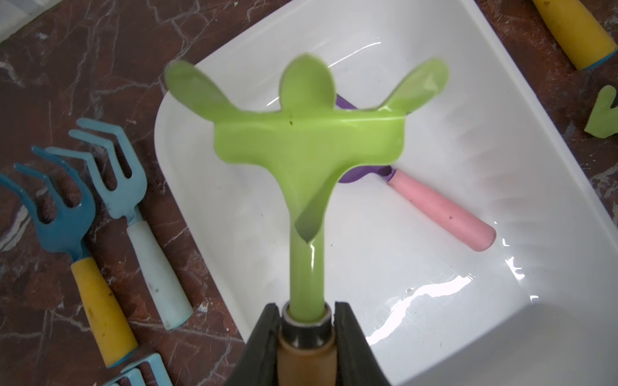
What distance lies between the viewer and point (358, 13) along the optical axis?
0.18 m

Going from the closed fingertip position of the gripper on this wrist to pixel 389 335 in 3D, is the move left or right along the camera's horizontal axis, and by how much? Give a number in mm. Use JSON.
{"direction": "right", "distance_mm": 80}

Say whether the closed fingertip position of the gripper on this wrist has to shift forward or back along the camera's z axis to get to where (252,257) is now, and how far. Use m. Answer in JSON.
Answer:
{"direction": "forward", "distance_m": 0.104}

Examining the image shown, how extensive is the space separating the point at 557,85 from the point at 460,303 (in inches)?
8.95

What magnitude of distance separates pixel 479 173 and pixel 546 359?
16.2 centimetres

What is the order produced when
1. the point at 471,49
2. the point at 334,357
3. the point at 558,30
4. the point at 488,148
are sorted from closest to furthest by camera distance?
the point at 334,357, the point at 471,49, the point at 488,148, the point at 558,30

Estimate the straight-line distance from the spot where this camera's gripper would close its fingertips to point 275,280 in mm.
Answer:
123

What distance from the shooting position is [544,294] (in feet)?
0.66

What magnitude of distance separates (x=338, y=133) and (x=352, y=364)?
2.67 inches

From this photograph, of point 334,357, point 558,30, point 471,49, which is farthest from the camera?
point 558,30

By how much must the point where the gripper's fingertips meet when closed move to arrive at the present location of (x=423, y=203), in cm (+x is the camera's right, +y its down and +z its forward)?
(10.4, -4.1, 10.0)

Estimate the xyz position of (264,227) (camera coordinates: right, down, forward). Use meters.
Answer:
(-0.044, 0.035, 0.220)

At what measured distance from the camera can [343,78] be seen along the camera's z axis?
0.22 m

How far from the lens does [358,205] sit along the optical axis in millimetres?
217

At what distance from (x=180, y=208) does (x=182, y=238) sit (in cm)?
8.9

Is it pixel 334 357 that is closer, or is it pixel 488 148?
pixel 334 357

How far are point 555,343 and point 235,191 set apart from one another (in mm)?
317

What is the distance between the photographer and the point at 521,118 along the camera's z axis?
153 mm

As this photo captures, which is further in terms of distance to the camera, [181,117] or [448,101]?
[448,101]

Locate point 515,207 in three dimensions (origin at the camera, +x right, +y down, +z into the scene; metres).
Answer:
(0.183, 0.013, 0.191)

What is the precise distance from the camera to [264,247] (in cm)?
21.5

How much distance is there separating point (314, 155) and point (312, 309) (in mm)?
51

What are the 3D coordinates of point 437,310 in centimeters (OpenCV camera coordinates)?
(12.7, 10.9, 21.1)

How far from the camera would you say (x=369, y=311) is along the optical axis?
0.21m

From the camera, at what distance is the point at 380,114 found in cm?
7.8

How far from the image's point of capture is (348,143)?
0.08m
